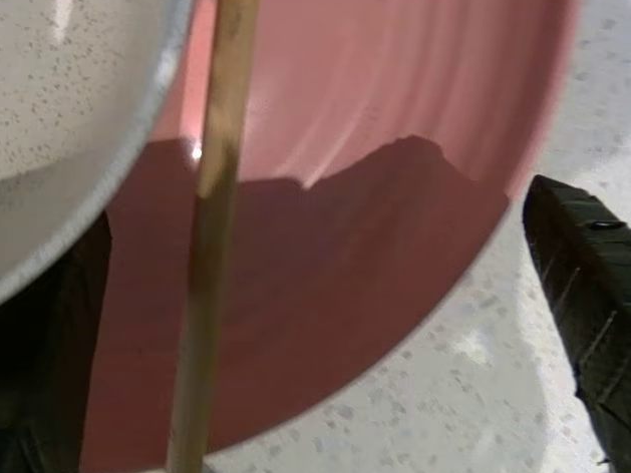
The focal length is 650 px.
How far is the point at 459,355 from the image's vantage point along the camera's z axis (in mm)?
192

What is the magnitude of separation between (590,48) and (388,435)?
0.123 meters

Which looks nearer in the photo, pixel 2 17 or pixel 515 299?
pixel 2 17

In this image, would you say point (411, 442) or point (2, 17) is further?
point (411, 442)

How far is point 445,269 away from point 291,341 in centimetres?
3.8

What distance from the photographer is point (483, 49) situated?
149mm

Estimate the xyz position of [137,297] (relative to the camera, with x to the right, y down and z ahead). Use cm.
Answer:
(-4.1, 1.4, 14.5)

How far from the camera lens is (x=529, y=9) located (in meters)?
0.143

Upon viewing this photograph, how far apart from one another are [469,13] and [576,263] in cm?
6.5

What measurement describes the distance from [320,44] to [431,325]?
0.083 metres

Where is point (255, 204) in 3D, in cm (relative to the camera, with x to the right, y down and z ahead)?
(-1.5, -0.7, 15.2)

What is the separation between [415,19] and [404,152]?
0.101 feet

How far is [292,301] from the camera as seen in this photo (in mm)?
154

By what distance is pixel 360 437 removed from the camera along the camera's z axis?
18.6 centimetres

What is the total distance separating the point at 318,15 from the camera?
0.153 metres

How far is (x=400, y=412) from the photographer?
189 millimetres

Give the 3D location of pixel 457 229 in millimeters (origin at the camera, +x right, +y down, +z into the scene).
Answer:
(30, -1, 146)

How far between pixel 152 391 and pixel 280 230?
47 millimetres

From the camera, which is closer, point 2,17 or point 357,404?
point 2,17

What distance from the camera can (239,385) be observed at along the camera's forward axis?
0.144 m

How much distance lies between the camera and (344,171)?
156 mm
